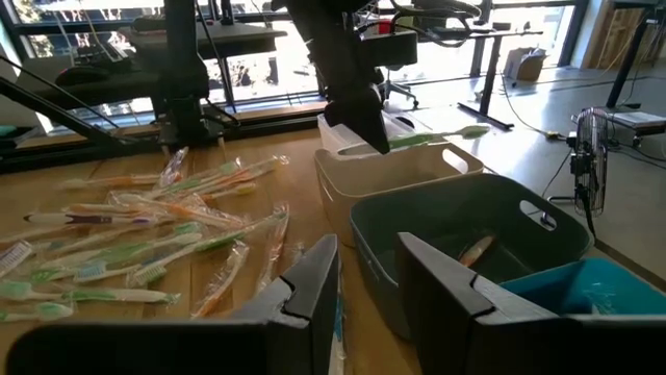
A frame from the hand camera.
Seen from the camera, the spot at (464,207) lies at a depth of 0.41 m.
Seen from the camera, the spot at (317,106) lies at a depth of 0.84 m.
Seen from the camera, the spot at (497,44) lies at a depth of 2.87 m.
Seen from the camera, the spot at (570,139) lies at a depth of 1.69 m.
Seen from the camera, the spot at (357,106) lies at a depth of 0.39 m.
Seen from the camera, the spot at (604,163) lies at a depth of 1.68 m.
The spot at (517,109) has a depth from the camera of 3.35 m.
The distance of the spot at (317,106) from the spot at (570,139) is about 1.49 m.
